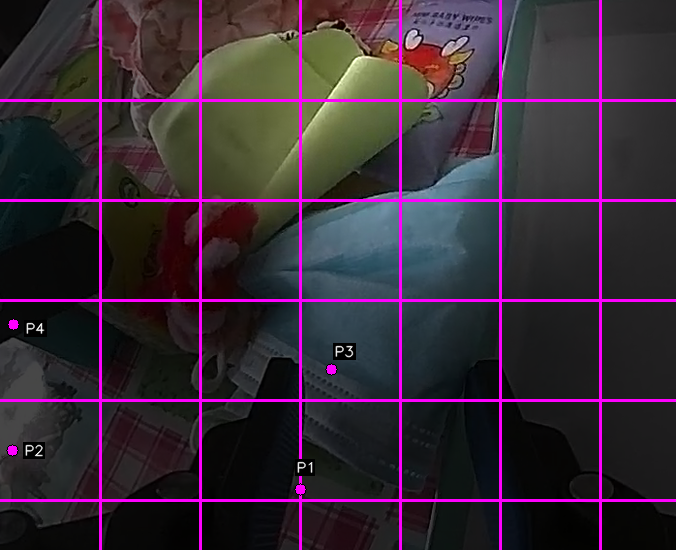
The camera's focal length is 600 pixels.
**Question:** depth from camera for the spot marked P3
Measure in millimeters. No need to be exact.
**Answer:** 132mm.

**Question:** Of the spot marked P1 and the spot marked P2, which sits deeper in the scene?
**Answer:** The spot marked P2.

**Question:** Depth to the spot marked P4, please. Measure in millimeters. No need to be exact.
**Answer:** 116mm.

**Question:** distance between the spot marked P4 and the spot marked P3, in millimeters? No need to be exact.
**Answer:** 72mm.

